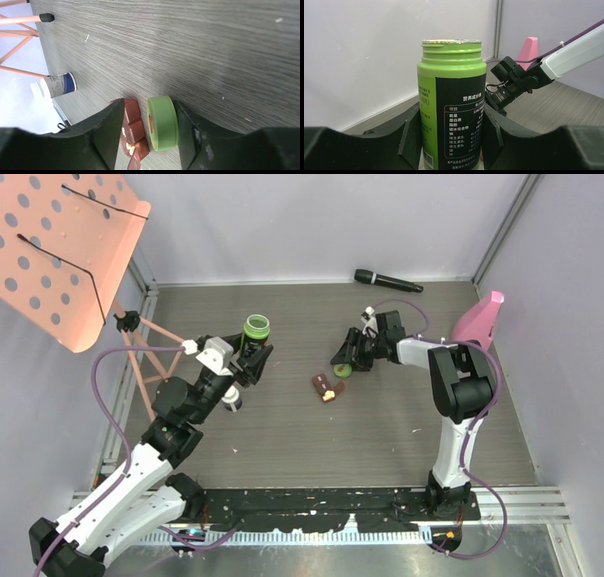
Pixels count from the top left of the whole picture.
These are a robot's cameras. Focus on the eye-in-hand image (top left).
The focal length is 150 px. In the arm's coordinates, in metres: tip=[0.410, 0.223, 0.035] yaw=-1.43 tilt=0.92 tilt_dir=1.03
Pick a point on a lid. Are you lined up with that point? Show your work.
Lid: at (163, 122)
Where the gripper would land if it went straight down: (148, 102)
Error right in the image ≈ 0.029 m
Error up in the image ≈ -0.003 m
Image right, in the arm's axes = (cos(yaw), sin(yaw)) = (cos(-1.43), sin(-1.43)) = (0.140, -0.990)
Image up, in the arm's axes = (-sin(yaw), cos(yaw)) = (0.990, 0.140)
Move = error right · image right + error up · image up = 0.029 · (0.140, -0.990) + (-0.003) · (0.990, 0.140) = (0.001, -0.029) m
Target = tip + move = (0.410, 0.223) + (0.001, -0.029) = (0.411, 0.194) m
Distance to move = √(0.001² + (-0.029)²) = 0.029 m
Lined up (within 0.02 m)? 0.029 ≥ 0.02, so no
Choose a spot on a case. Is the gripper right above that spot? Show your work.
Case: at (133, 122)
Where the gripper would land if it went straight down: (148, 102)
Error right in the image ≈ -0.038 m
Error up in the image ≈ -0.045 m
Image right, in the arm's axes = (cos(yaw), sin(yaw)) = (cos(-1.43), sin(-1.43)) = (0.140, -0.990)
Image up, in the arm's axes = (-sin(yaw), cos(yaw)) = (0.990, 0.140)
Move = error right · image right + error up · image up = -0.038 · (0.140, -0.990) + (-0.045) · (0.990, 0.140) = (-0.050, 0.031) m
Target = tip + move = (0.410, 0.223) + (-0.050, 0.031) = (0.360, 0.254) m
Distance to move = √((-0.050)² + 0.031²) = 0.059 m
Lined up (within 0.02 m)? 0.059 ≥ 0.02, so no
